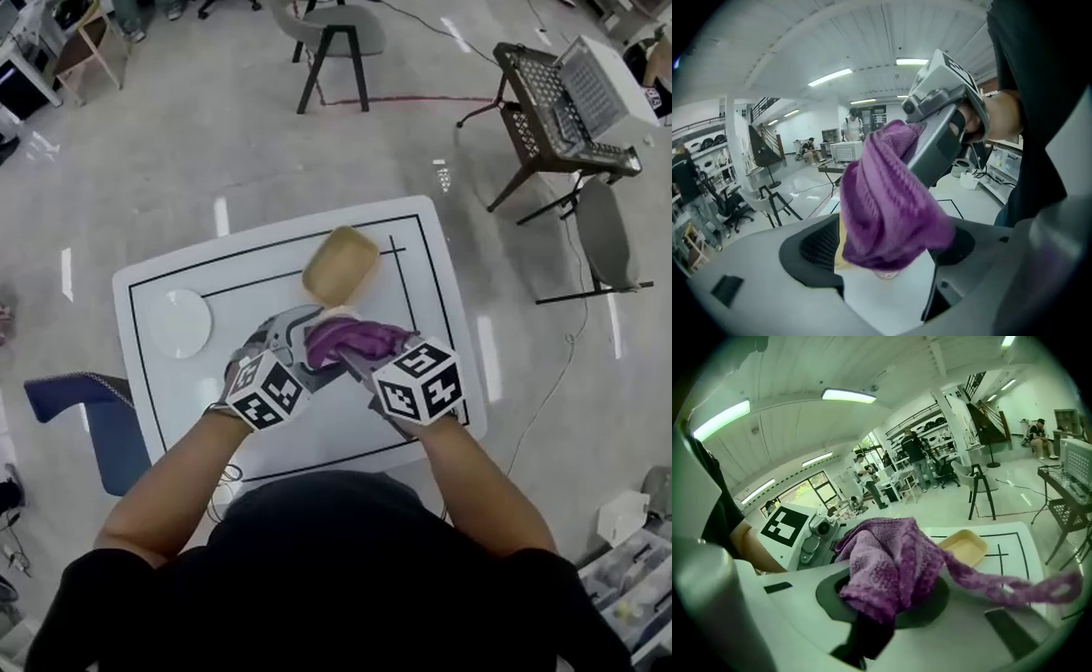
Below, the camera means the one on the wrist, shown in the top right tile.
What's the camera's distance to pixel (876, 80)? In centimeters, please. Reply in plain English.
From the lens, pixel (876, 80) is about 306.2 centimeters away.

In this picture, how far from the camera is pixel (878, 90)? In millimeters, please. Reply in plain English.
In camera coordinates, pixel (878, 90) has a depth of 4060 millimeters.

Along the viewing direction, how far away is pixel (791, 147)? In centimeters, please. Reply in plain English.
From where the picture was taken, pixel (791, 147) is about 465.6 centimeters away.

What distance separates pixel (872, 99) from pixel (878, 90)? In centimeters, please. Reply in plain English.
The straight-line distance between pixel (872, 99) and pixel (878, 90) is 56.3 centimeters.

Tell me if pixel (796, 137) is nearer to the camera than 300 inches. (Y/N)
Y

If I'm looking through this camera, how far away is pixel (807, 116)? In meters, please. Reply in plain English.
Pixel (807, 116) sits 4.015 meters from the camera.

